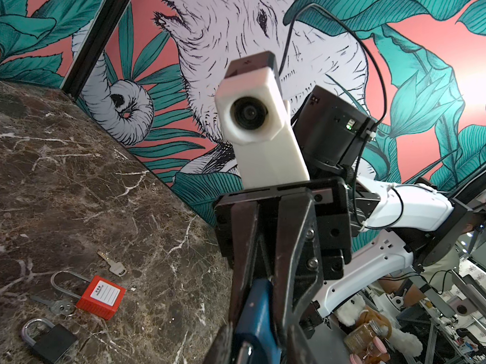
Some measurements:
Operator: Which one, the black padlock at (53, 344) or the small silver key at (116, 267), is farther from the gripper's fingertips?
A: the small silver key B: the black padlock
Robot: A
Operator: Assuming the fingertips can cover 17 centimetres in a straight line, is the red padlock at (100, 300) close enough for them to reach?
A: Yes B: No
Robot: B
